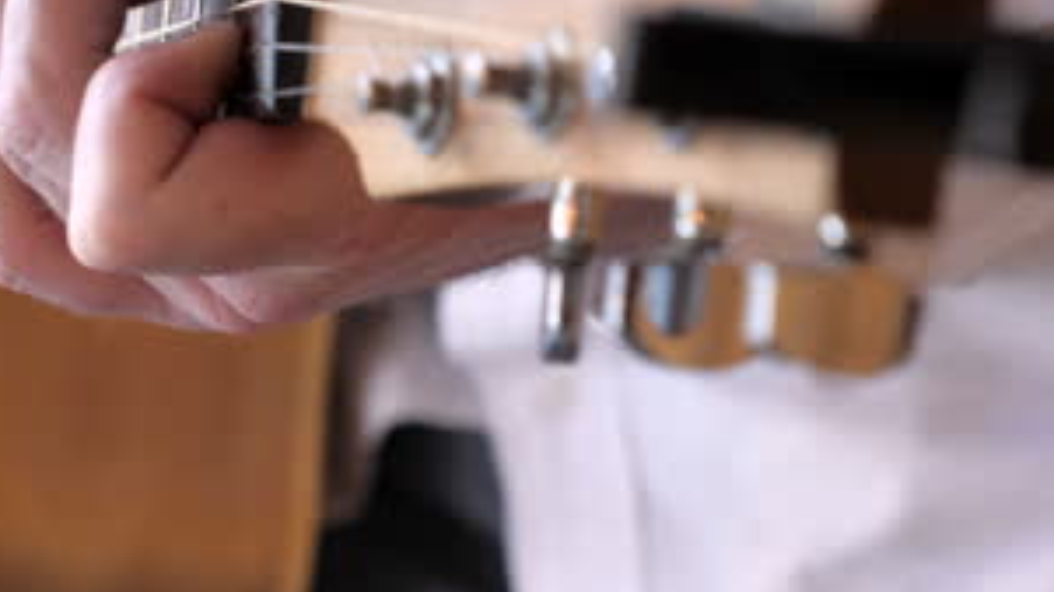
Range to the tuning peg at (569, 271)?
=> 0.407 metres
